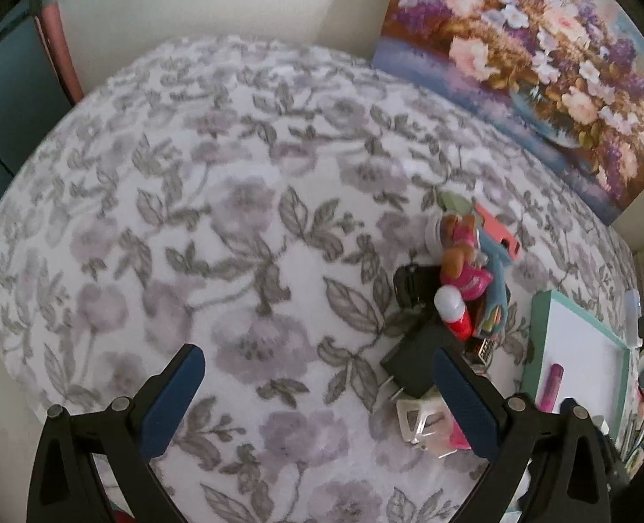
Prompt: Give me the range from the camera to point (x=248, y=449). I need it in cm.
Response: ~15.6 cm

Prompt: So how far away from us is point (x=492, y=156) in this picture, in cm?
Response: ~31.2 cm

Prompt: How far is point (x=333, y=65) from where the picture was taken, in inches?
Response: ~14.1 in

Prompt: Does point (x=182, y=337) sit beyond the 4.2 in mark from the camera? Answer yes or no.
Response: yes

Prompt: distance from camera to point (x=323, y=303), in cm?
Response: ~20.7 cm

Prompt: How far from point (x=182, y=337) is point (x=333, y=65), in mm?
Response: ~440 mm

